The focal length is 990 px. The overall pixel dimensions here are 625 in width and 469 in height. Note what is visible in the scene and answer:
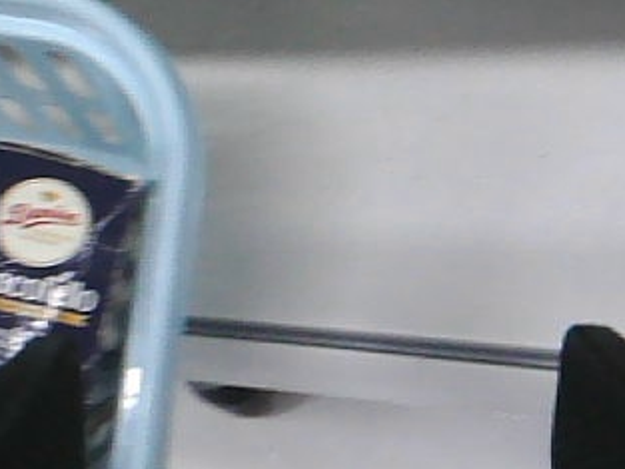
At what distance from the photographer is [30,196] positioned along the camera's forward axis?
25.3 centimetres

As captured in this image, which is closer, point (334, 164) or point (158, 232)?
point (158, 232)

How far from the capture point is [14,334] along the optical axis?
249 mm

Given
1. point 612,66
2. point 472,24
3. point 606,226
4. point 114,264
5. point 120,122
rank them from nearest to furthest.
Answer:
point 114,264 < point 120,122 < point 606,226 < point 612,66 < point 472,24

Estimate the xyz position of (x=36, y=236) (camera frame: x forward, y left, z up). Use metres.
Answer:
(0.252, 0.070, 0.000)

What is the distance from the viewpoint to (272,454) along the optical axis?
0.64 m

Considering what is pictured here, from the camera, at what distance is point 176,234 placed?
0.26 m

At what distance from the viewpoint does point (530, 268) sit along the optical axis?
367mm

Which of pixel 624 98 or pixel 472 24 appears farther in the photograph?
pixel 472 24

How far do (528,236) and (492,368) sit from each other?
0.173 ft

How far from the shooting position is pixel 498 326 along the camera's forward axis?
1.180 feet

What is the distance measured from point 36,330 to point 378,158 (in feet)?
0.65

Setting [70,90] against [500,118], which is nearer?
[70,90]

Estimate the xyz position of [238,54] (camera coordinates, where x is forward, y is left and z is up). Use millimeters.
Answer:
(473, 36, 87)

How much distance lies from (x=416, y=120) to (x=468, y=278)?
8.0 centimetres

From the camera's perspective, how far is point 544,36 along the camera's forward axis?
420 mm

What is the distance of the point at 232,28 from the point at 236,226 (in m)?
0.12

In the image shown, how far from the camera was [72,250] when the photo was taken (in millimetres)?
253

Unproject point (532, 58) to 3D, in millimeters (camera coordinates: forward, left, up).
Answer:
(416, -94, 75)

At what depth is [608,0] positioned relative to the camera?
0.42m

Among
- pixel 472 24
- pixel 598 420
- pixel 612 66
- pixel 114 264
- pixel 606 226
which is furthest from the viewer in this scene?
pixel 472 24

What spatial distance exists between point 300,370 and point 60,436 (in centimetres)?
29.2

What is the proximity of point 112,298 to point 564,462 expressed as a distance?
0.16 m
